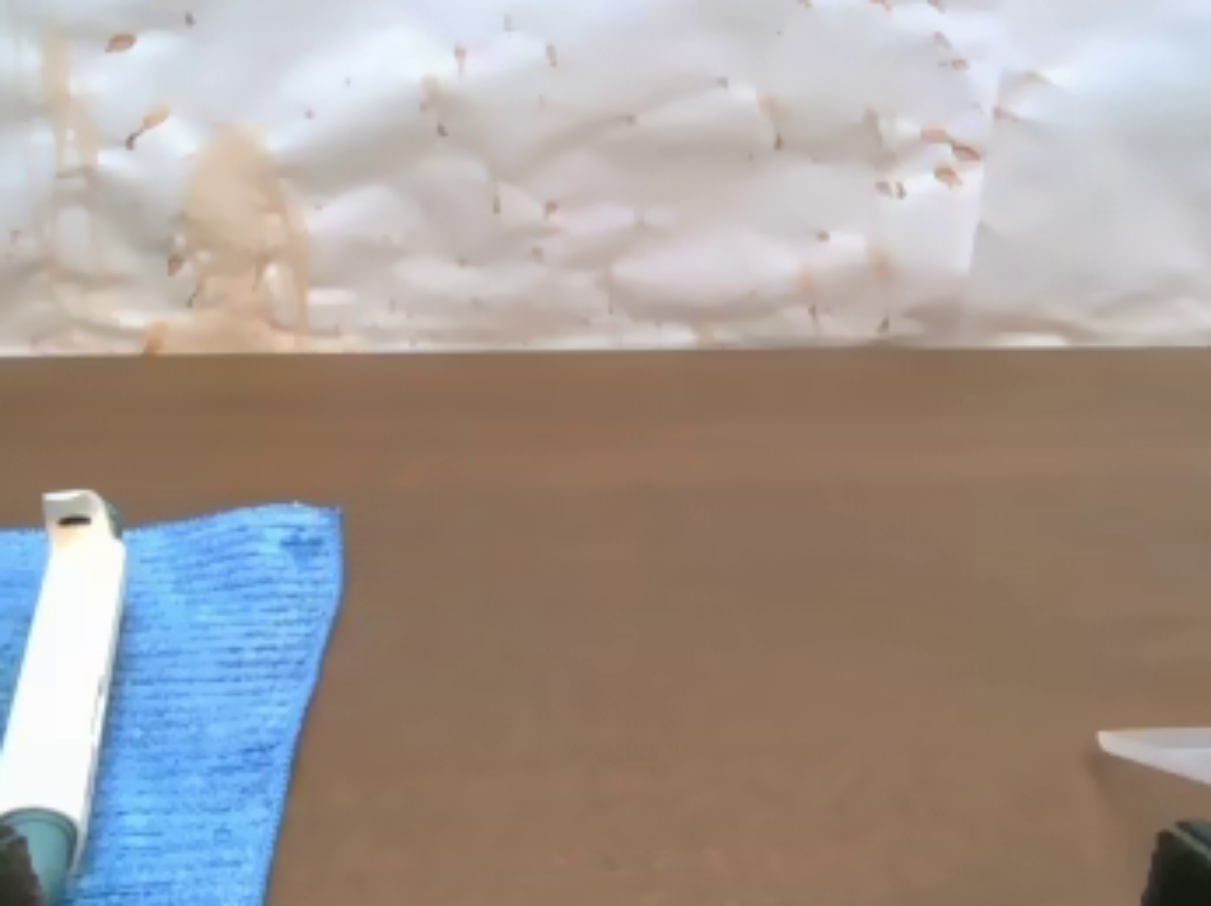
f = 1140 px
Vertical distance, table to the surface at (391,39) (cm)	15.6
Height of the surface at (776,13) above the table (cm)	17.0
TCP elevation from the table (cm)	17.4
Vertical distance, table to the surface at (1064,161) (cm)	10.0
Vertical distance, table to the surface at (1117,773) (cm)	0.0
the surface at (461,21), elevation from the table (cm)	16.4
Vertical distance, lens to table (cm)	25.4
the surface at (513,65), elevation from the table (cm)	14.5
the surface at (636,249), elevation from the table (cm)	5.4
